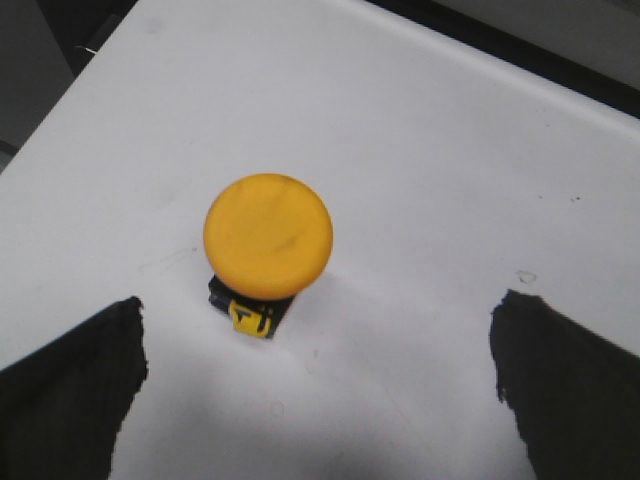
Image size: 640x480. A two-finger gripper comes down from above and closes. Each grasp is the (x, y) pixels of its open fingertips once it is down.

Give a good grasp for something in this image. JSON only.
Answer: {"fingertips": [[176, 253], [353, 270]]}

